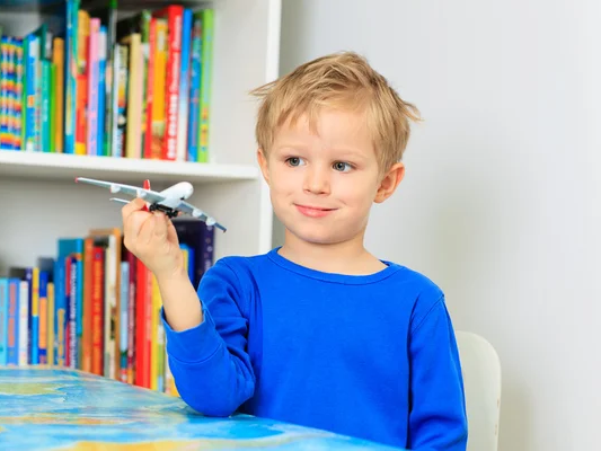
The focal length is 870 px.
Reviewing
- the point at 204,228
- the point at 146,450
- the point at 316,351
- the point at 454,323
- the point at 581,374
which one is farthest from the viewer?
the point at 204,228

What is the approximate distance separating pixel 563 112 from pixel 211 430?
28.0 inches

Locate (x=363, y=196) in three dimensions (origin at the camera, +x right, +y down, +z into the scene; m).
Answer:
(0.07, -0.03, 0.97)

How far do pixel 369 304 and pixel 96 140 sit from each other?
85 cm

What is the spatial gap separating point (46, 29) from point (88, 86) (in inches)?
5.3

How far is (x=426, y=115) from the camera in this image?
1.41m

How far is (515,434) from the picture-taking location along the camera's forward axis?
1.21 meters

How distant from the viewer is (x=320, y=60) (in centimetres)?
101

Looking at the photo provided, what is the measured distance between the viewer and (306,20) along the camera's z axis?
5.91ft

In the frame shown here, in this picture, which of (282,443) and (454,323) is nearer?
(282,443)

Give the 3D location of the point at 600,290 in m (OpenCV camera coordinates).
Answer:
(0.37, 0.08, 1.07)

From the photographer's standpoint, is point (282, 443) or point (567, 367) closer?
point (282, 443)

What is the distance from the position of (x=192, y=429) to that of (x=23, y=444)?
0.44 ft

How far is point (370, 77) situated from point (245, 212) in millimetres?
660

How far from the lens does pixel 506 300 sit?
123 centimetres

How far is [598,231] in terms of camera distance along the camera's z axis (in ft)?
3.53

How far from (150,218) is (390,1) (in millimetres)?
917

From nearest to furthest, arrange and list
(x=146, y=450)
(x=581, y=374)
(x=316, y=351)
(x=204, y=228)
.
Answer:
(x=146, y=450) < (x=316, y=351) < (x=581, y=374) < (x=204, y=228)

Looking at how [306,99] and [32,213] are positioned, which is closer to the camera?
[306,99]

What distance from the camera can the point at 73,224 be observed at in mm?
1876

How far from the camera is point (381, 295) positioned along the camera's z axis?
3.13 feet

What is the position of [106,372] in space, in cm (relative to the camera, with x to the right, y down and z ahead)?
(-37, 28, 166)

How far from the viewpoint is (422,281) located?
981 millimetres
